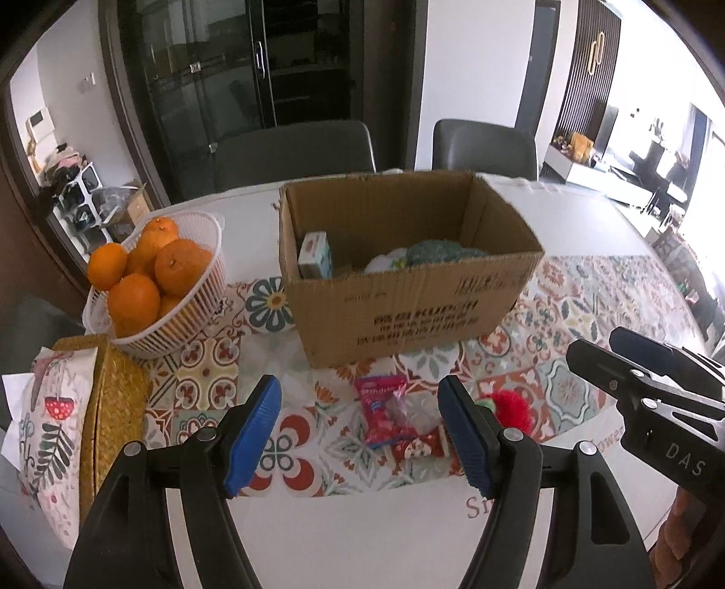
Let me know the depth of the spot at (548, 105).

1696mm.

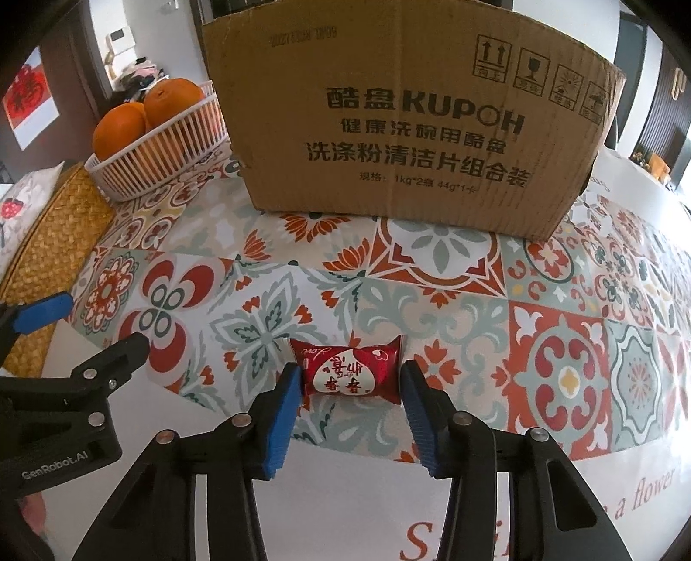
Let me know the depth of the spot at (261, 398).

83mm.

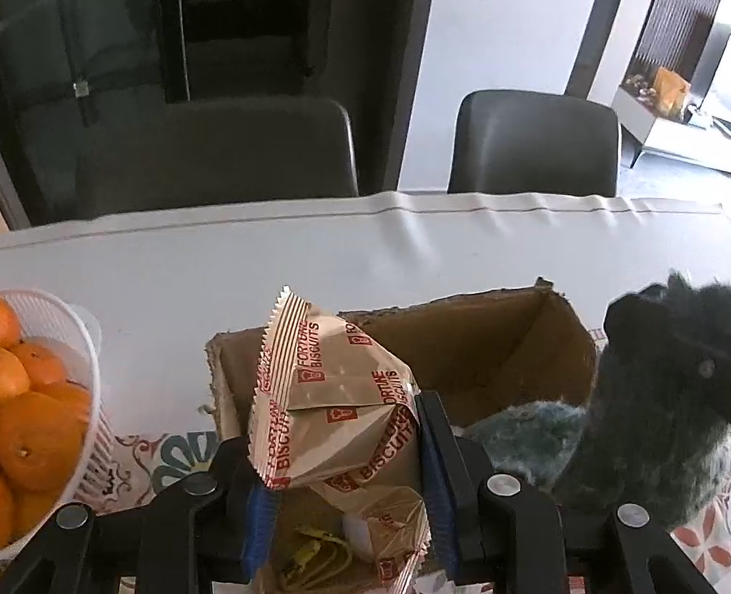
Let me know the depth of the spot at (241, 78).

2022mm.

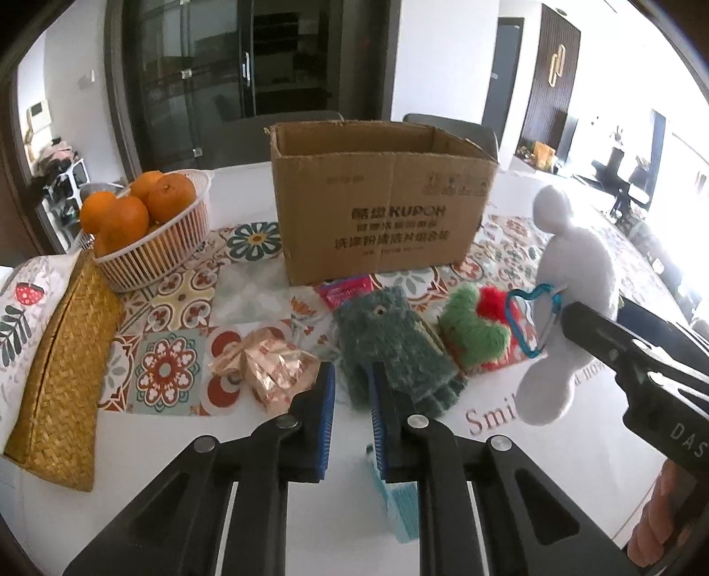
Let me know the depth of the spot at (522, 167).

2075mm.

